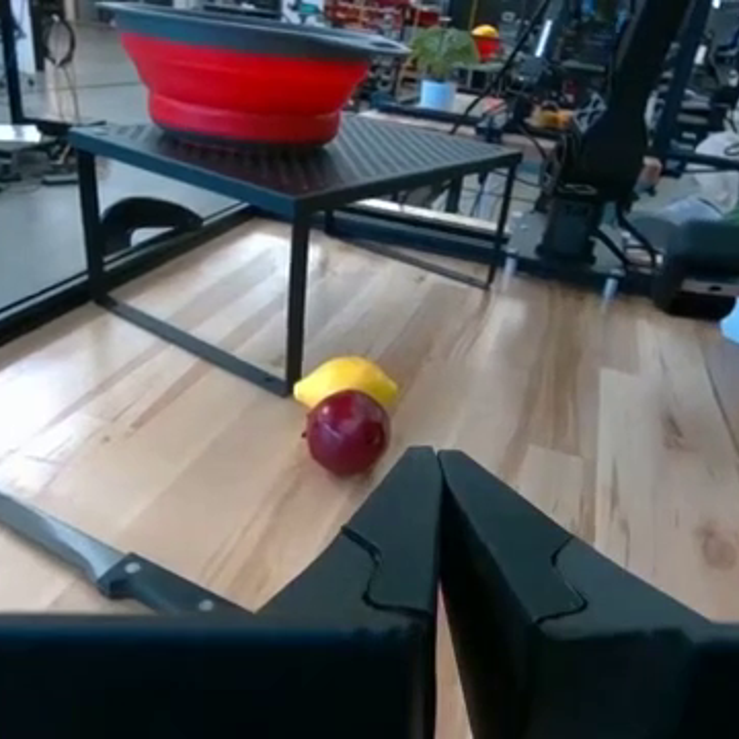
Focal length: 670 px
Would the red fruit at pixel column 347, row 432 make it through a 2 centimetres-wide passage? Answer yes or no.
No.
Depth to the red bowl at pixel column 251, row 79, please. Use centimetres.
Approximately 42.3 centimetres.
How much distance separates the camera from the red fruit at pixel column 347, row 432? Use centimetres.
Depth: 36.6 centimetres.
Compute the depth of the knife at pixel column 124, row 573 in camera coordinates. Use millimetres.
Roughly 287 millimetres from the viewpoint.
